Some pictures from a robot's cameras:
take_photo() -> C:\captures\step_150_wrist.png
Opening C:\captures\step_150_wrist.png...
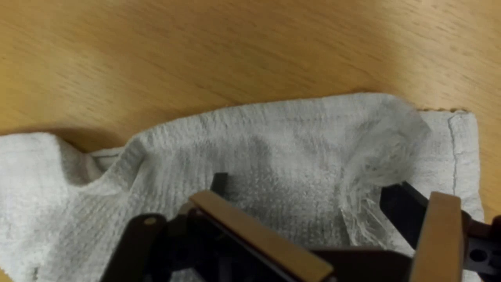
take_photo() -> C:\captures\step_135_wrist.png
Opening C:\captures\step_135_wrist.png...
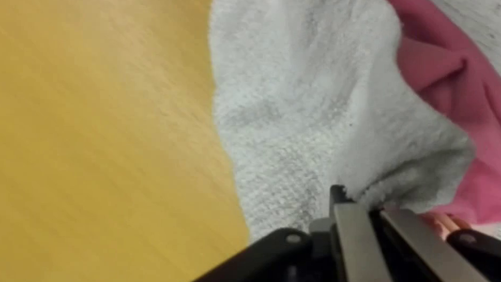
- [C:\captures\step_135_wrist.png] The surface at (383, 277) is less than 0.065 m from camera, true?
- No
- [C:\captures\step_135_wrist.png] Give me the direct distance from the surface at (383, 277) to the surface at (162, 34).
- 0.267 m or so.
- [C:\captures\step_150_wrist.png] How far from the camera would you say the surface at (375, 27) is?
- 0.153 m or so.
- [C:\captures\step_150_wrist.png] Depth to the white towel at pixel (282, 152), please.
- 0.171 m from the camera.
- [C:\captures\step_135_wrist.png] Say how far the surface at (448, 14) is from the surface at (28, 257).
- About 0.532 m apart.
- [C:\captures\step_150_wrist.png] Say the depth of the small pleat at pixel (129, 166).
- 0.176 m from the camera.
